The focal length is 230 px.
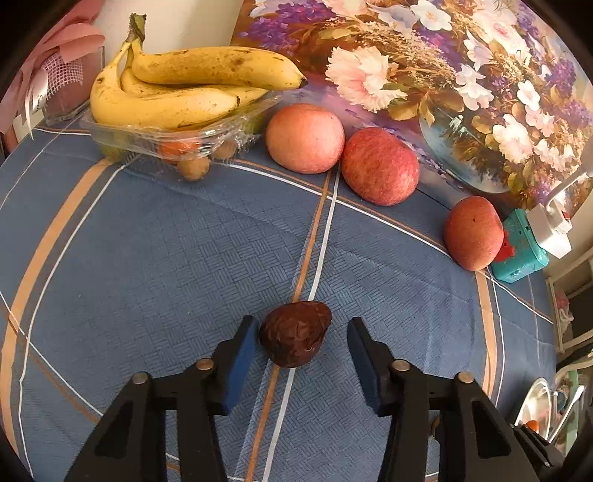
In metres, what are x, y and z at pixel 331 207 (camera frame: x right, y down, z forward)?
(0.027, -0.044, 0.188)

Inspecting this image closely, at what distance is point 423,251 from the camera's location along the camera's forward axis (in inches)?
7.73

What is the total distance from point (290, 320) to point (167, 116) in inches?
6.44

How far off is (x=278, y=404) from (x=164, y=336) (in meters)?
0.079

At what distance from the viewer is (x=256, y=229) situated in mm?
160

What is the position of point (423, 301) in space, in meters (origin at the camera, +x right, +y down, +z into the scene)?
(0.104, 0.034, 0.169)

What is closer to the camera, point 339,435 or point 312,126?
point 339,435

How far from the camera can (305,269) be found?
0.155 m

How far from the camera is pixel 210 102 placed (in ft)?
0.424

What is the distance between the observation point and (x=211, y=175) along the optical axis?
0.567 ft

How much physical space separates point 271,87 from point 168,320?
7.17 inches

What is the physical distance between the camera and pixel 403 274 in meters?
0.176

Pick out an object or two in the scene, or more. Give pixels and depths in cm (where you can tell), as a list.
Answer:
- clear plastic container [156, 139]
- dark wrinkled date [295, 334]: 11.1 cm
- teal box [523, 247]
- bananas [178, 89]: 13.1 cm
- blue cloth [148, 241]: 13.4 cm

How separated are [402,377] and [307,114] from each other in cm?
19.1

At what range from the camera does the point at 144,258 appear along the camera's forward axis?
12.8 cm

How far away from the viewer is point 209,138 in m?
0.126

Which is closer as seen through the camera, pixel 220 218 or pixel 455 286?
pixel 220 218
